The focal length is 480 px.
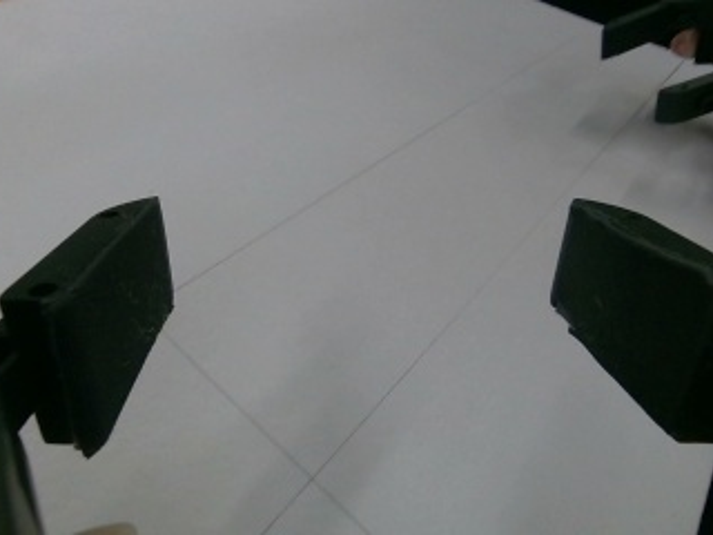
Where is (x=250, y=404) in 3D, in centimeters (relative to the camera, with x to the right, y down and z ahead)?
(-3.7, 4.8, 16.6)

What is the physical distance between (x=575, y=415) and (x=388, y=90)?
0.256 metres

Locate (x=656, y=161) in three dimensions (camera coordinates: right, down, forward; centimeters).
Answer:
(21.4, -7.6, 35.6)

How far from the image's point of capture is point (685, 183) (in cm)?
34.0

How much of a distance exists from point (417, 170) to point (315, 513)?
201mm

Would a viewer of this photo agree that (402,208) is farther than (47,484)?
Yes

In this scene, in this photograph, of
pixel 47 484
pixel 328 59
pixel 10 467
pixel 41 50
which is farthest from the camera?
pixel 328 59

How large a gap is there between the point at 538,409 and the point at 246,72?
0.280 metres

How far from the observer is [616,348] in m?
0.087

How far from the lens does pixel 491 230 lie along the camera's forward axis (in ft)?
0.864

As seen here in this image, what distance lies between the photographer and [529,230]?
270 millimetres

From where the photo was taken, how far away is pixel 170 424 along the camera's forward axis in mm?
155

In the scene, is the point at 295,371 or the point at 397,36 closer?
the point at 295,371

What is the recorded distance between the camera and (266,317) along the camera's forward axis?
0.193 meters

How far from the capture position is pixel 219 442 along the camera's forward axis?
0.508 feet

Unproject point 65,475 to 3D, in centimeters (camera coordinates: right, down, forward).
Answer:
(-8.6, 6.2, 13.8)

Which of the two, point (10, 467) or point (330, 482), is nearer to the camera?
point (10, 467)

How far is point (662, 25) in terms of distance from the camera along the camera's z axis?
33.7 centimetres

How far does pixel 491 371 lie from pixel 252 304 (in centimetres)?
10.0

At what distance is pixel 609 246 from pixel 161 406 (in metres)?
0.141

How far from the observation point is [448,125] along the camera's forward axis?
0.334 metres

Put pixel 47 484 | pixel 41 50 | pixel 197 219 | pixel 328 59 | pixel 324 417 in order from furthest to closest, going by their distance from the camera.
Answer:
pixel 328 59, pixel 41 50, pixel 197 219, pixel 324 417, pixel 47 484

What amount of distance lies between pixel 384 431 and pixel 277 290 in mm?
73
